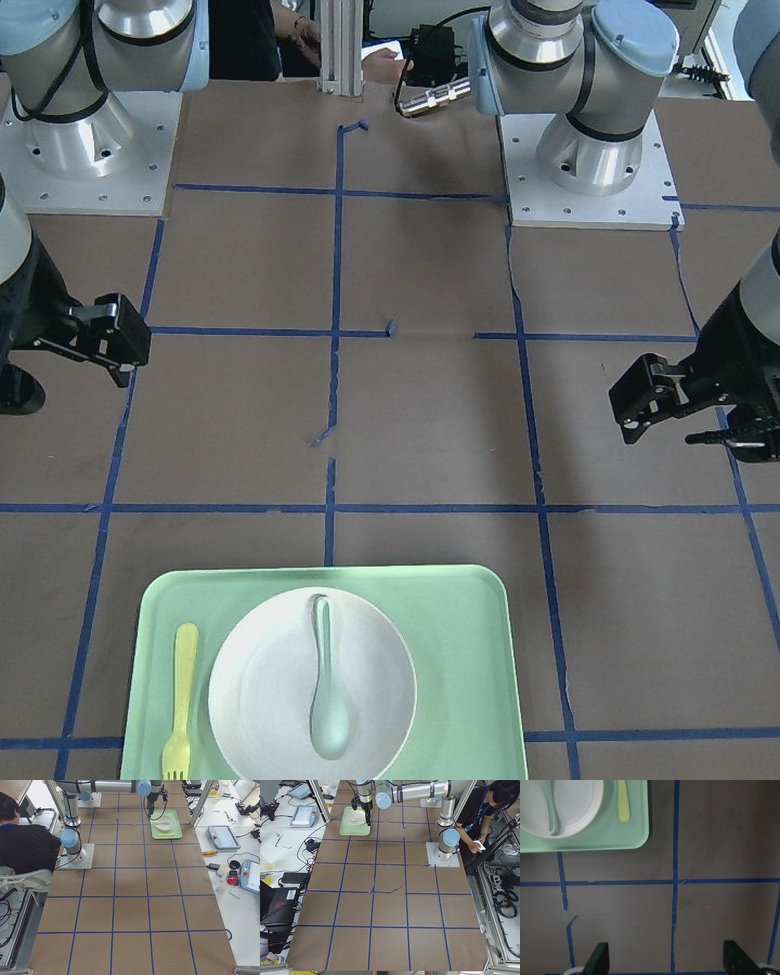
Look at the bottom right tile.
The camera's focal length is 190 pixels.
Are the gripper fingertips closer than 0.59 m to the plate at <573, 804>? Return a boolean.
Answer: true
